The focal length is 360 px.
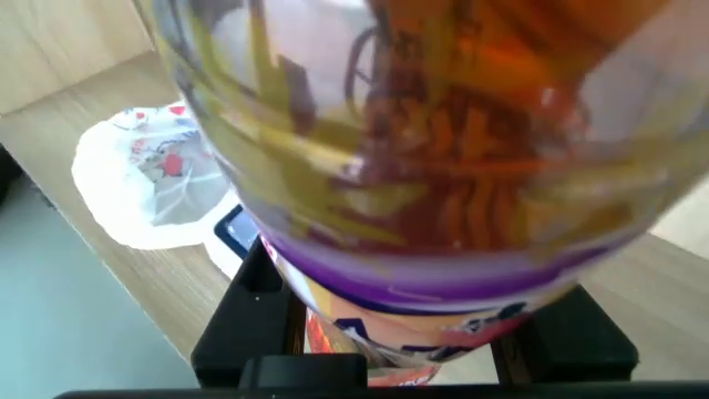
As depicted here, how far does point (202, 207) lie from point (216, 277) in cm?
11.2

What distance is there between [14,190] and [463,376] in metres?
1.877

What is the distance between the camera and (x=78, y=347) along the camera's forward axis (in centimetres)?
107.7

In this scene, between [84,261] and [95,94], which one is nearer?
[95,94]

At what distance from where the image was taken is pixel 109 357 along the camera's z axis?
105.9 centimetres

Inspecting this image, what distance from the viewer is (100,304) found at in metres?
1.157

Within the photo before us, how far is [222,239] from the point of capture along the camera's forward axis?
0.411 metres

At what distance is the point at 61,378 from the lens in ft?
3.361

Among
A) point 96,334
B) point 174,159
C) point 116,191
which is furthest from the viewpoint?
point 96,334

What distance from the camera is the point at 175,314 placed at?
1.368 ft

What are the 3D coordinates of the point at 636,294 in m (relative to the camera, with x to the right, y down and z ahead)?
(0.332, 0.111, 0.423)

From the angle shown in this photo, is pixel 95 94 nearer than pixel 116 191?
No

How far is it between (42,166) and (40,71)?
229 millimetres

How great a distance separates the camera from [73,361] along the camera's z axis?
3.455 feet

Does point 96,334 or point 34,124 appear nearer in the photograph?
point 34,124

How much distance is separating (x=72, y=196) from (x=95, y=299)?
829 mm

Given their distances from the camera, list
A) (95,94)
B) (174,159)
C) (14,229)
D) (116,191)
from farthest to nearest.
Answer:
1. (14,229)
2. (95,94)
3. (174,159)
4. (116,191)

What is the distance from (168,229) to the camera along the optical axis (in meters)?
0.427

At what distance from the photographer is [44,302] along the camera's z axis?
116.3 cm

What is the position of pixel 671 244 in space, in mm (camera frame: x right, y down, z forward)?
(399, 56, 452)

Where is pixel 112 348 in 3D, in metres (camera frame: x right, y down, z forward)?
(-0.725, 0.445, 1.074)

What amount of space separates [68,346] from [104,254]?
892 mm

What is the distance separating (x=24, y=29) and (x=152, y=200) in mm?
435
